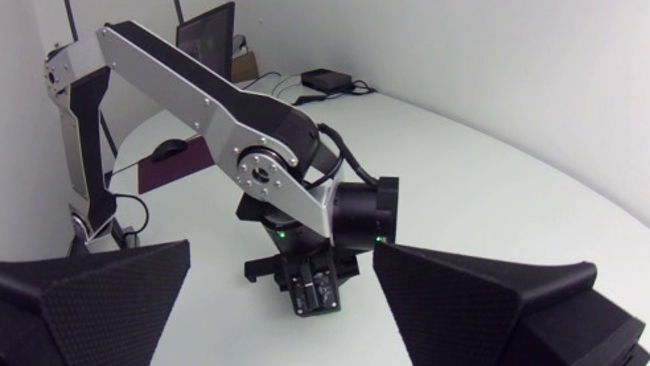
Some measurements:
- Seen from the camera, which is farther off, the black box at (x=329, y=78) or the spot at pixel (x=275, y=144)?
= black box at (x=329, y=78)
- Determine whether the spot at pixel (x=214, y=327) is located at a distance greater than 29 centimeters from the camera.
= Yes.
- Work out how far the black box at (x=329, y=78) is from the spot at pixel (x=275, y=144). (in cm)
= 100.6
